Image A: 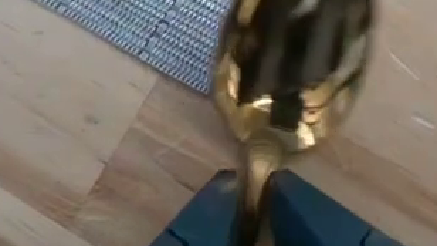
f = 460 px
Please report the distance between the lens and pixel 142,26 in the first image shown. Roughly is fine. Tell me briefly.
Somewhere near 106 millimetres.

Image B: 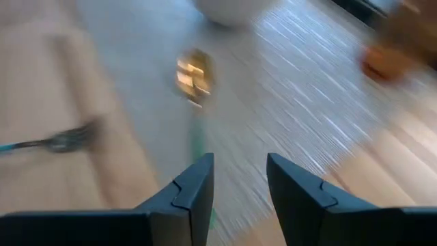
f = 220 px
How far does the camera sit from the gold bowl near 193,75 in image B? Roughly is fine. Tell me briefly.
It's about 247 millimetres away.

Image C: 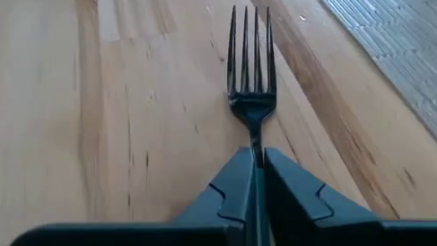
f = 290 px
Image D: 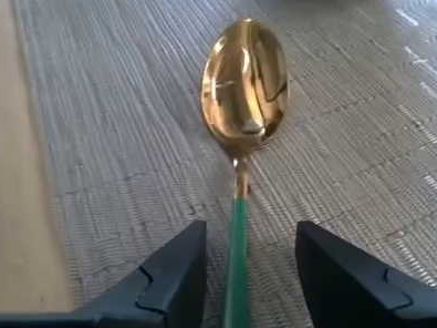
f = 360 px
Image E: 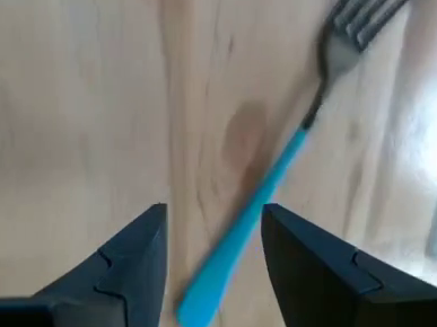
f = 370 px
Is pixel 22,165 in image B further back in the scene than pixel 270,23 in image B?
no

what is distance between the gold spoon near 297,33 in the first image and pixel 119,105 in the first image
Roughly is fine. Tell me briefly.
43 millimetres

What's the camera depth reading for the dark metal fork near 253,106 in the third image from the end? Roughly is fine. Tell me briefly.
Roughly 118 millimetres.

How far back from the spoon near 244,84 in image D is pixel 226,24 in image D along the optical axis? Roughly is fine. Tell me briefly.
Pixel 226,24 in image D sits 64 millimetres further back.

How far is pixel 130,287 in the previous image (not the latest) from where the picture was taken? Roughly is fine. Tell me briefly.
The camera is 65 millimetres from pixel 130,287 in the previous image (not the latest).

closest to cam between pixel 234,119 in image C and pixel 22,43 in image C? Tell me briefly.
Should be pixel 234,119 in image C.

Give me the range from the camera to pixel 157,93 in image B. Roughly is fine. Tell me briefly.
234 millimetres from the camera.

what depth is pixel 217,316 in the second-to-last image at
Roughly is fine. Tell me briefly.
101 millimetres.

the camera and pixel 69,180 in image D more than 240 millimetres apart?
no

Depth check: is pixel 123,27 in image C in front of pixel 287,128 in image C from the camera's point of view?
no

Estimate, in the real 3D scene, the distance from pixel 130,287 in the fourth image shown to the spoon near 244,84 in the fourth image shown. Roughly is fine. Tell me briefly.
They're about 86 millimetres apart.

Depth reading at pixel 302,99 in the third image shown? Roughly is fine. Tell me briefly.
It's about 125 millimetres away.

